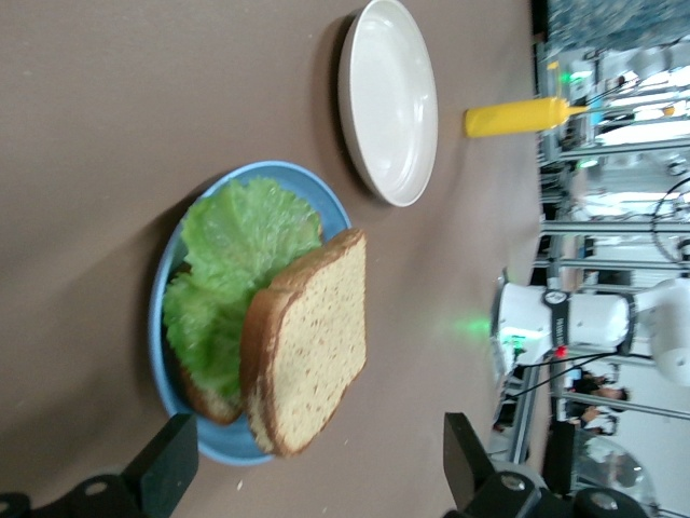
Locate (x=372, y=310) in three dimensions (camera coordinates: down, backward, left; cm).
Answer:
(5.0, -45.3, -2.6)

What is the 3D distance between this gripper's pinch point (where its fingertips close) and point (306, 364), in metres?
0.083

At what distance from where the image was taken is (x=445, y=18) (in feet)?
2.034

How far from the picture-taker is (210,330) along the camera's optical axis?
22.7 cm

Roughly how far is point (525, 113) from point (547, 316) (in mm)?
475

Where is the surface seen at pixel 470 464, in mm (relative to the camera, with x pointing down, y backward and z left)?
(56, -115, -34)

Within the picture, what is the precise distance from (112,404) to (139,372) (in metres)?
0.020

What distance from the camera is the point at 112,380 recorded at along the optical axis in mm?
217

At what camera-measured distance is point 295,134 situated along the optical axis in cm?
33.5

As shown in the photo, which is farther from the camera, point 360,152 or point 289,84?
point 360,152

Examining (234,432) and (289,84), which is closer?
(234,432)

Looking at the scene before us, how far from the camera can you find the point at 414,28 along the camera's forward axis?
44.6 cm

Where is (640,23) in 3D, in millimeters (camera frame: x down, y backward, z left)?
(-721, -1246, -878)

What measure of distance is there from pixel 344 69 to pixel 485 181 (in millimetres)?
572

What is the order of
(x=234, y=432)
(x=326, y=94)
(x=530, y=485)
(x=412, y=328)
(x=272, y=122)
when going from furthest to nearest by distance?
(x=412, y=328) → (x=326, y=94) → (x=272, y=122) → (x=234, y=432) → (x=530, y=485)

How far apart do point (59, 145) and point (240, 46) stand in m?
0.143

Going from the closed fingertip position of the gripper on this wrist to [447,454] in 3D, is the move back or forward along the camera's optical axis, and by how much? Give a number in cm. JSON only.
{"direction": "back", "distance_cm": 2.0}

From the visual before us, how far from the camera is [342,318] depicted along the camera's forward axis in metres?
0.287

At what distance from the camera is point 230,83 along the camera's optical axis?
10.89 inches

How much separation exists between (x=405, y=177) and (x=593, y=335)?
64.5cm

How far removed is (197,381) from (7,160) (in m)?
0.137

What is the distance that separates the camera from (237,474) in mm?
295

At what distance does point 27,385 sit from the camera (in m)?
0.184

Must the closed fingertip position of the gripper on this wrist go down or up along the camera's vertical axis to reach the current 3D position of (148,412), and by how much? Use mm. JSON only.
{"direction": "down", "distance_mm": 22}

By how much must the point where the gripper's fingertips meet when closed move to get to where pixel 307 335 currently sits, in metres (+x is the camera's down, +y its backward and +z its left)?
(-0.021, -0.079, 0.013)

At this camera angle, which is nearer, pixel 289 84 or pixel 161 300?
pixel 161 300

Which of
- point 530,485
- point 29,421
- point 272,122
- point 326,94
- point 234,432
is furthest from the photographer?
point 326,94
